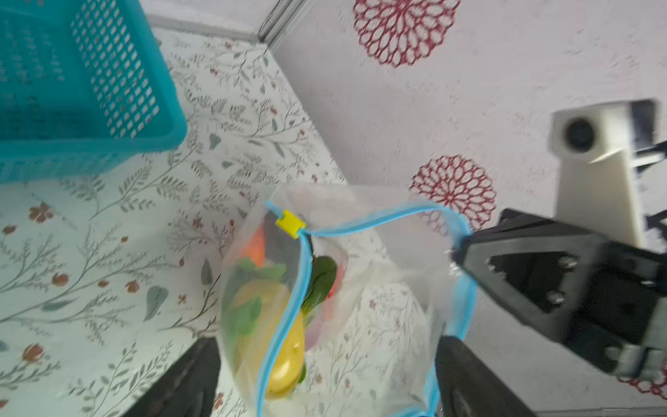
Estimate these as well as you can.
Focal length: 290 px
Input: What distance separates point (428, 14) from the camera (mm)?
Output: I'd say 534 mm.
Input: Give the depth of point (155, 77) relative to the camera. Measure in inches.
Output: 10.8 in or so.
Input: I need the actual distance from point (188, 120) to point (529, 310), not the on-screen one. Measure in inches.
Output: roughly 17.5 in
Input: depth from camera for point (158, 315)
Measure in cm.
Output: I'd say 29.8 cm.
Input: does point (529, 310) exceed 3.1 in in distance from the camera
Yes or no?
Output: Yes
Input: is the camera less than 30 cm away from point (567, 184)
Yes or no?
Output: Yes
